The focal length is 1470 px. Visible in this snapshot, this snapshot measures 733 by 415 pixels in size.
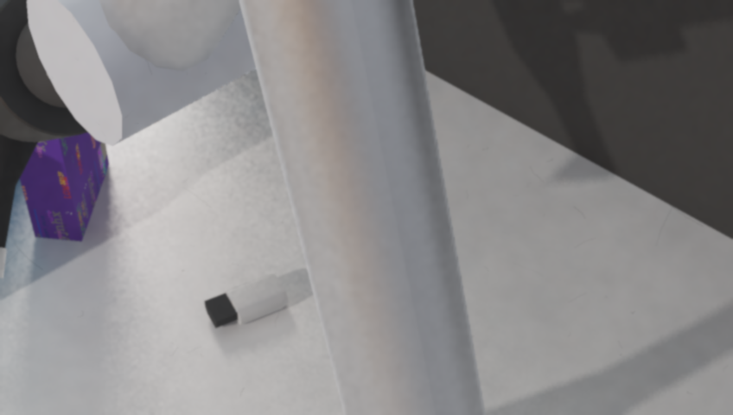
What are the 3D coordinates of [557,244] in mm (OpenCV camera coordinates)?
(148, 29, 1143)

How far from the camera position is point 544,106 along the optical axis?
47.40 inches

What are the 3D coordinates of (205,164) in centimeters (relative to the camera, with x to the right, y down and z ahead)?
(-13.3, -3.5, 120.6)

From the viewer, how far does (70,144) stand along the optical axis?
109.6 cm

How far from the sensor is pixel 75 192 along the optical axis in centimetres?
112.0

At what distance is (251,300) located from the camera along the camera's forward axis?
1.085m

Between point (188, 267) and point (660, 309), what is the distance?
0.360 meters

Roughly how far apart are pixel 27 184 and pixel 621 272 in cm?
45.6

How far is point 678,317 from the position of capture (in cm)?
109.2

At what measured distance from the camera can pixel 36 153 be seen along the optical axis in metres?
1.081

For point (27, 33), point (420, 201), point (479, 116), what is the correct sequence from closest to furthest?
point (420, 201)
point (27, 33)
point (479, 116)

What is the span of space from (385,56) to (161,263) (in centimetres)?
66.9

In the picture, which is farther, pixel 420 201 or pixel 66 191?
pixel 66 191

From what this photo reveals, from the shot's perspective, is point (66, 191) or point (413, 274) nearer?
point (413, 274)

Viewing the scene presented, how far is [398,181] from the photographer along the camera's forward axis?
0.519m

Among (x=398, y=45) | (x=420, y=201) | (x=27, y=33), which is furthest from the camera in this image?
(x=27, y=33)

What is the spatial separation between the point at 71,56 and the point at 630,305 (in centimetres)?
58.3

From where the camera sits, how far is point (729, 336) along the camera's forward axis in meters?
1.080

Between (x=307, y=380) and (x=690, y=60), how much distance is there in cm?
36.1

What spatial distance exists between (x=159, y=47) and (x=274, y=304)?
50.4 centimetres

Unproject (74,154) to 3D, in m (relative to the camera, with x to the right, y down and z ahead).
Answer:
(-0.220, -0.040, 1.109)

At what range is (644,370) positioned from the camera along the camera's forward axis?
1.059 m
